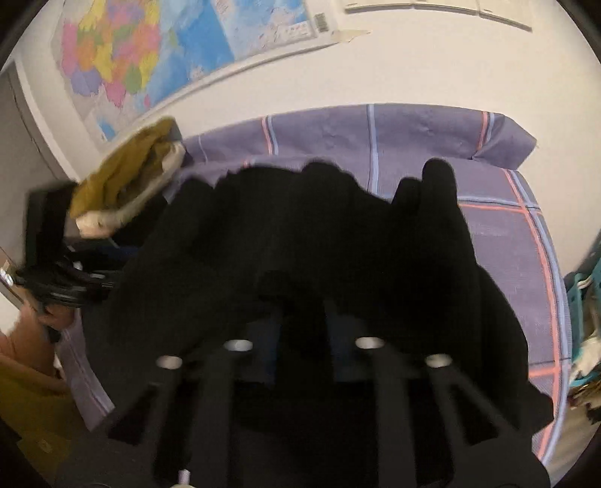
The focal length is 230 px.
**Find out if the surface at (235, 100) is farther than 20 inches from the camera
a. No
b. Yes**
a. No

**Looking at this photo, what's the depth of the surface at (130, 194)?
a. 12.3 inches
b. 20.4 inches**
a. 12.3 inches

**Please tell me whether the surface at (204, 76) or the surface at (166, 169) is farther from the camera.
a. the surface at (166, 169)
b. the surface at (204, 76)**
a. the surface at (166, 169)

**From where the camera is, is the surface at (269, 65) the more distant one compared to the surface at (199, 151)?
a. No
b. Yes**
a. No

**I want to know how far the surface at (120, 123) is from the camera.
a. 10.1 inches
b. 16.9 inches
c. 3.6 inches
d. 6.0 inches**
b. 16.9 inches

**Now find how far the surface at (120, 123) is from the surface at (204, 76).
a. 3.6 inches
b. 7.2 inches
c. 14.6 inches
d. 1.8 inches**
c. 14.6 inches

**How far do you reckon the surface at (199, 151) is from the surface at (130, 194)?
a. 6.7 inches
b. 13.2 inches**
a. 6.7 inches

